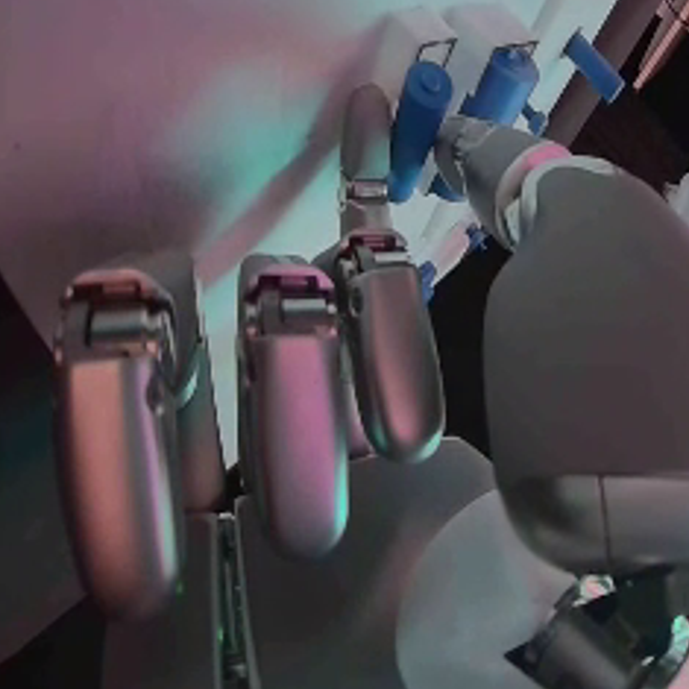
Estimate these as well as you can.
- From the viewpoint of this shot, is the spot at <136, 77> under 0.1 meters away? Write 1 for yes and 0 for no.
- 1
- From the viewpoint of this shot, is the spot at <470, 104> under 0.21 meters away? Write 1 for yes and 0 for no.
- 1
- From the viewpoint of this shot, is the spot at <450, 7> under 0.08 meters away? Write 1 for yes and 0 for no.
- 0
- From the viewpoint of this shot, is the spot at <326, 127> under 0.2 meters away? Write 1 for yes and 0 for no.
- 1
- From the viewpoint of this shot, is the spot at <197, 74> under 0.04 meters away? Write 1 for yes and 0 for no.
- 0
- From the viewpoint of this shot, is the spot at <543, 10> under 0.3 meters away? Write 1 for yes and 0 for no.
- 1
